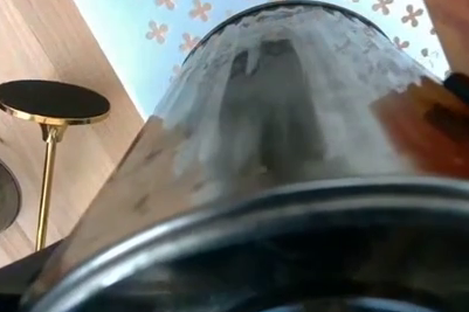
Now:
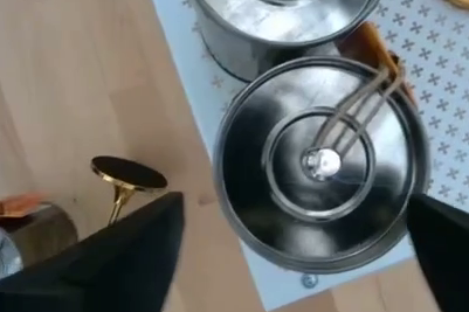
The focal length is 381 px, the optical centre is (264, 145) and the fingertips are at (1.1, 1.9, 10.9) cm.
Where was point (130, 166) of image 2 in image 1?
[54, 89]
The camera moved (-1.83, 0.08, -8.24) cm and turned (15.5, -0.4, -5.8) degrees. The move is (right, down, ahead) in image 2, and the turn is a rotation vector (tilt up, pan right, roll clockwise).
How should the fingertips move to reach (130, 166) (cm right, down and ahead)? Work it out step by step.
Match in image 1: (54, 89)
Lens distortion: small
Corrected for the turn = (54, 89) rotated by (-15.5, 0.4, 5.8) degrees = (61, 172)
Disparity in x = 61 - 130 = -69 px
Pixels from centre = 61 - 264 = -203 px
Depth = (focal length · move right - pixels from centre · move ahead) / disparity = (381 · (-1.83) - (-203) · (-8.24)) / (-69) = (-697.23 - 1672.72) / (-69) = -2369.95 / (-69) = 34.3 cm
Right of the camera = (x - centre x) · depth / focal length = (130 - 264) · 34.3 / 381 = -12.1 cm
Down from the camera = (y - centre y) · depth / focal length = (166 - 145) · 34.3 / 381 = 1.9 cm
From the fingertips = (right, down, depth) - fingertips = (-12.1, 1.9, 34.3) - (1.1, 1.9, 10.9) = (-13.2, 0.0, 23.4) cm
If I closed now, would that point be between the fingertips? no
